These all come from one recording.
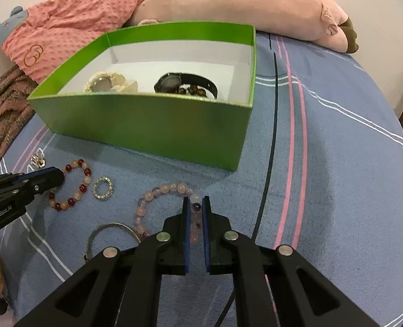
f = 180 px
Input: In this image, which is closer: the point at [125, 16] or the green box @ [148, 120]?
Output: green box @ [148, 120]
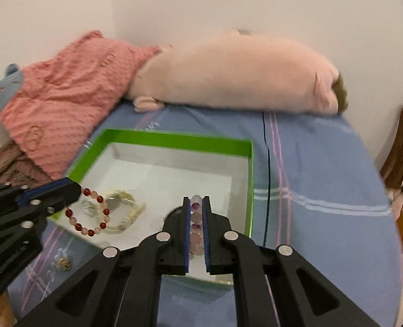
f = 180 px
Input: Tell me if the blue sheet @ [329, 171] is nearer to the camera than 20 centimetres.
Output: no
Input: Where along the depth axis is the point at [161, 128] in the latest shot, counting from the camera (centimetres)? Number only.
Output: 43.0
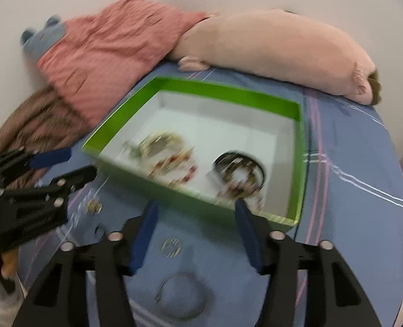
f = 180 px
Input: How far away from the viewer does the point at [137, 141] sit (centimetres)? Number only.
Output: 30.5
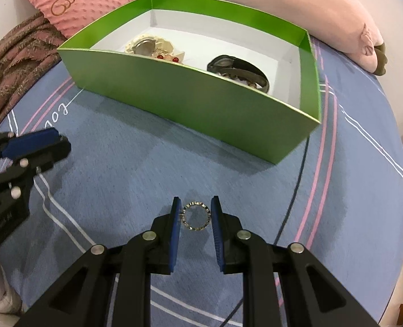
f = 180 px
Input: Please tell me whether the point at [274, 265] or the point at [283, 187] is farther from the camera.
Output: point at [283, 187]
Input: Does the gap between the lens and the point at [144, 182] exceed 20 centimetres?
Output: no
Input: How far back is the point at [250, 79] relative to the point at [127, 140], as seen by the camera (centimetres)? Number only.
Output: 2.9
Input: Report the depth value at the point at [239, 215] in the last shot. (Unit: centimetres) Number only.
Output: 14.2
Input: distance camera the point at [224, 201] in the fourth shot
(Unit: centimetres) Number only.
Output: 14.6
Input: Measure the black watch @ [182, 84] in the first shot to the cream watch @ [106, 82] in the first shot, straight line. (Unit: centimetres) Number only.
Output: 11.7
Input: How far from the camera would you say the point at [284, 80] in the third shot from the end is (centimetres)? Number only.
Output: 36.9
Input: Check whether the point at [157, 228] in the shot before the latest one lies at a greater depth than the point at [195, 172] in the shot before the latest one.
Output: no
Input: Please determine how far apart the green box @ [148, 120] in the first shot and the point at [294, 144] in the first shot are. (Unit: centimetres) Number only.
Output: 14.4
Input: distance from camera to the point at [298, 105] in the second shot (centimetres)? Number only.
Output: 40.6
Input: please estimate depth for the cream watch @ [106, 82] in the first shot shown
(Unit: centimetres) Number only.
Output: 20.7
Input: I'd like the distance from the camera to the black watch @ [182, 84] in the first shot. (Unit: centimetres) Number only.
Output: 19.8
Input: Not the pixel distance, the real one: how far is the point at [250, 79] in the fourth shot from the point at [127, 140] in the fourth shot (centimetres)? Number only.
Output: 15.8
